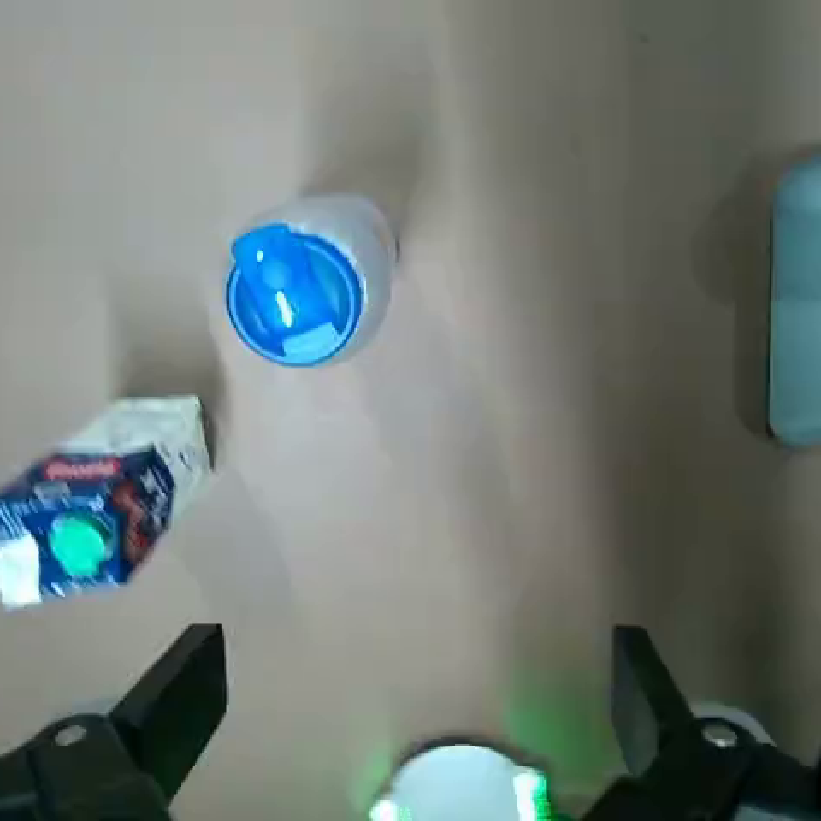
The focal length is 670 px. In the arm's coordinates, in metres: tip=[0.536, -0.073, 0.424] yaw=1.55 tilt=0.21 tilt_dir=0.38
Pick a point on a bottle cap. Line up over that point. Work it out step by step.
Bottle cap: at (296, 296)
Spot straight below the gripper: (413, 321)
Error right in the picture ≈ -0.052 m
Error up in the picture ≈ 0.056 m
Picture right, in the arm's axes = (cos(yaw), sin(yaw)) = (cos(1.55), sin(1.55)) = (0.021, 1.000)
Picture up, in the arm's axes = (-sin(yaw), cos(yaw)) = (-1.000, 0.021)
Move = error right · picture right + error up · picture up = -0.052 · (0.021, 1.000) + 0.056 · (-1.000, 0.021) = (-0.057, -0.051) m
Goal = tip + move = (0.536, -0.073) + (-0.057, -0.051) = (0.479, -0.124) m
Length of the move = √((-0.057)² + (-0.051)²) = 0.076 m
Lined up already (within 0.02 m)? 0.076 ≥ 0.02, so no
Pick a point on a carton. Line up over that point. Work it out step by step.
Carton: at (93, 522)
Spot straight below the gripper: (413, 321)
Error right in the picture ≈ -0.195 m
Error up in the picture ≈ -0.083 m
Picture right, in the arm's axes = (cos(yaw), sin(yaw)) = (cos(1.55), sin(1.55)) = (0.021, 1.000)
Picture up, in the arm's axes = (-sin(yaw), cos(yaw)) = (-1.000, 0.021)
Move = error right · picture right + error up · picture up = -0.195 · (0.021, 1.000) + (-0.083) · (-1.000, 0.021) = (0.079, -0.197) m
Goal = tip + move = (0.536, -0.073) + (0.079, -0.197) = (0.615, -0.270) m
Length of the move = √(0.079² + (-0.197)²) = 0.212 m
Lined up already (within 0.02 m)? 0.212 ≥ 0.02, so no
